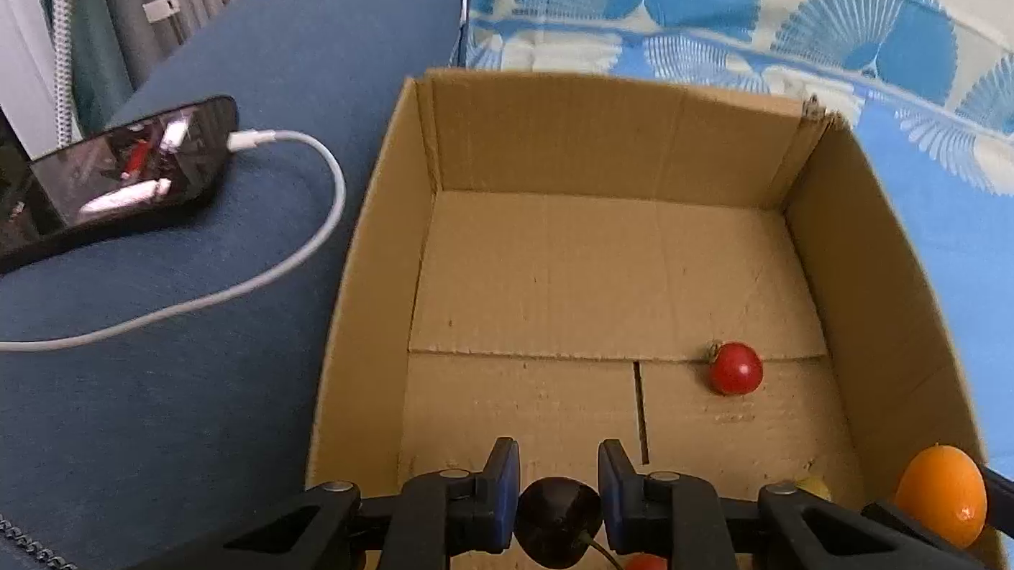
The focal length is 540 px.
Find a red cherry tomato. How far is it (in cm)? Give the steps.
Pixel: (734, 369)
Opposite edges: (735, 341), (735, 396)
Apparent span = 396 - 341 = 55 px
Actual span: about 3.2 cm
Distance from the camera = focal length * actual span / apparent span = 540 * 3.2 / 55 = 31.4 cm
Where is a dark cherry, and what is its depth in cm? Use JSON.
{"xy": [558, 522], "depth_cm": 12.9}
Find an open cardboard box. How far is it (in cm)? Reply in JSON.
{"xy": [905, 302], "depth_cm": 25.1}
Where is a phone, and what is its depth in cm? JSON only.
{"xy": [130, 173], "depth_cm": 18.1}
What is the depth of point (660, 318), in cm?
33.3
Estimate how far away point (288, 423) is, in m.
0.22
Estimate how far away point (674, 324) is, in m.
0.33
